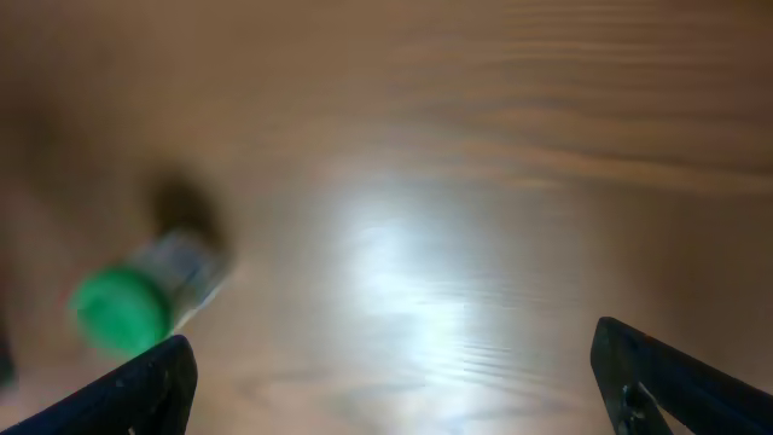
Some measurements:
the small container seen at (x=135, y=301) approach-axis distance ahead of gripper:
14.4 centimeters
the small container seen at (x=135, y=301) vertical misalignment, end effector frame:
9.2 centimeters down
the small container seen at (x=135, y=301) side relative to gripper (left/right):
left
